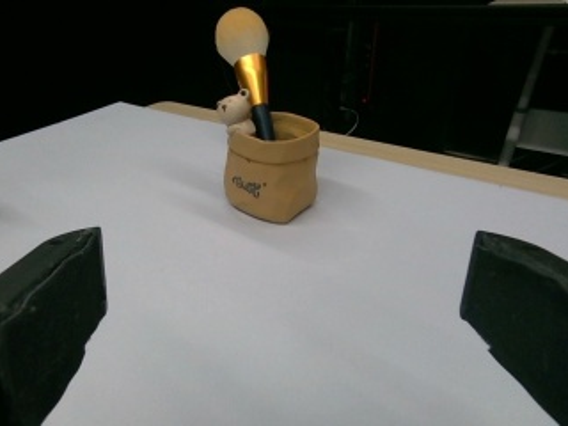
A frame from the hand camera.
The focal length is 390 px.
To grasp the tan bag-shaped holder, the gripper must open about 7.6 cm.
